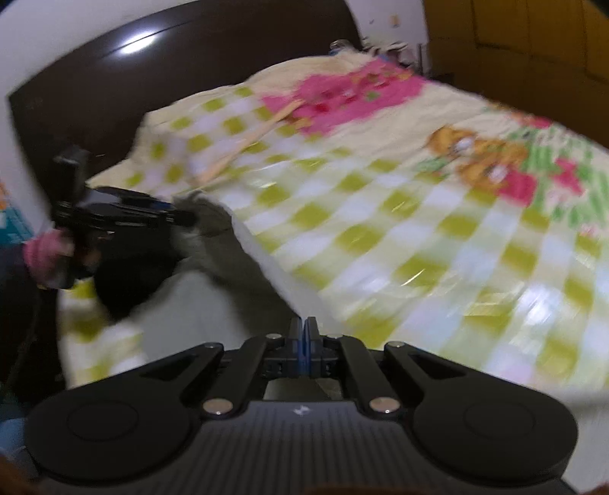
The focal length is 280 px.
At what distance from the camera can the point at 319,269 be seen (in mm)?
379

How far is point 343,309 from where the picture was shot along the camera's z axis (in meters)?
0.322

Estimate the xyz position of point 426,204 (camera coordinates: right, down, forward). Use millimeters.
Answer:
(207, -81, 431)

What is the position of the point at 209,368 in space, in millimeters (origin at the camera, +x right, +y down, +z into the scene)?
(-26, 33, 75)

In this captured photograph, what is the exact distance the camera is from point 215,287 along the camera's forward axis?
0.389m

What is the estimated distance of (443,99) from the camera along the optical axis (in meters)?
0.815

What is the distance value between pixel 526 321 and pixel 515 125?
29.04 inches

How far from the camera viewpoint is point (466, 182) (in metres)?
0.454

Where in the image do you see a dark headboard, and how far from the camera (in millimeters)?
[171, 68], 742 millimeters

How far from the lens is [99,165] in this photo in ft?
2.349

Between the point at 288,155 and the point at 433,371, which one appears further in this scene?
the point at 288,155

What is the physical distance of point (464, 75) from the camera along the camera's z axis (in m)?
1.525

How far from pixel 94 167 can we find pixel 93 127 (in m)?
0.135

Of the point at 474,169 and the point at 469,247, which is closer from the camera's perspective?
the point at 469,247

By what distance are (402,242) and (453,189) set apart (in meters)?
0.172

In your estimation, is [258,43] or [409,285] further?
[258,43]

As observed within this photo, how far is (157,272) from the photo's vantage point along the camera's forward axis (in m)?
0.430

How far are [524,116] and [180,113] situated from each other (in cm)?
114.6
